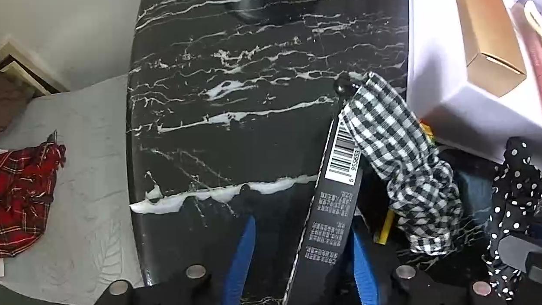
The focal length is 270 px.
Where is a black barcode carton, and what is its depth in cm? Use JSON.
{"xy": [314, 274], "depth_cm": 10.0}
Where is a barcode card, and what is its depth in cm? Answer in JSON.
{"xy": [343, 162], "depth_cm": 11.1}
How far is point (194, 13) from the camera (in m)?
0.158
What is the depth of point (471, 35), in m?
0.118
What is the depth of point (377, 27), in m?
0.162
